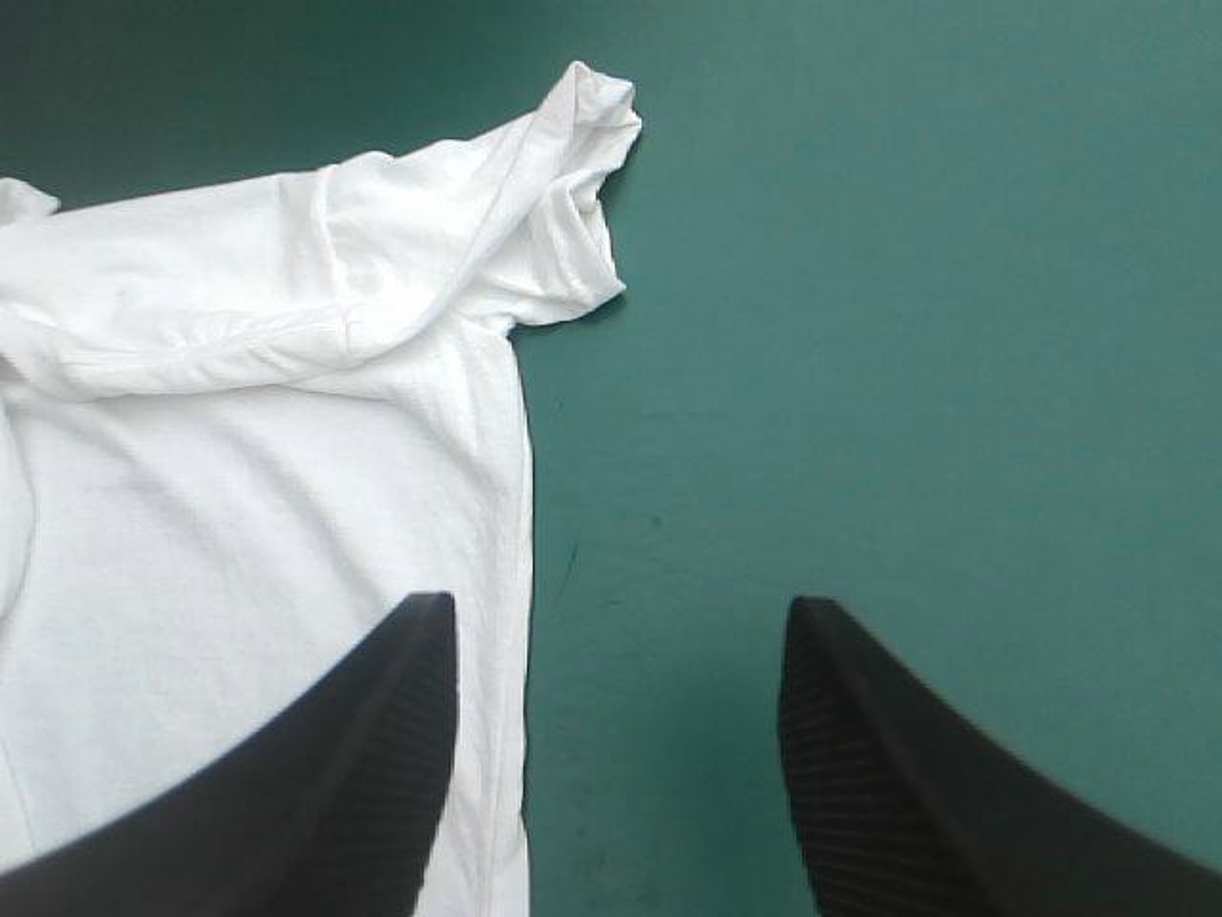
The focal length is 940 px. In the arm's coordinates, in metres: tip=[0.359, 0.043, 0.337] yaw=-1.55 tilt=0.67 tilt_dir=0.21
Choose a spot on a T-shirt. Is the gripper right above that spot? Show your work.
T-shirt: pixel (264, 440)
Where the gripper would land: (703, 688)
Offset right in the image ~ -0.190 m
Offset up in the image ~ 0.101 m
Image right, in the arm's axes = (cos(yaw), sin(yaw)) = (cos(-1.55), sin(-1.55)) = (0.021, -1.000)
Image up, in the arm's axes = (-sin(yaw), cos(yaw)) = (1.000, 0.021)
Move = offset right * image right + offset up * image up = -0.190 * (0.021, -1.000) + 0.101 * (1.000, 0.021) = (0.097, 0.192) m
New position = tip + move = (0.359, 0.043) + (0.097, 0.192) = (0.456, 0.235) m
Distance to move = sqrt(0.097**2 + 0.192**2) = 0.215 m
Lined up (within 0.02 m)? 0.215 >= 0.02, so no
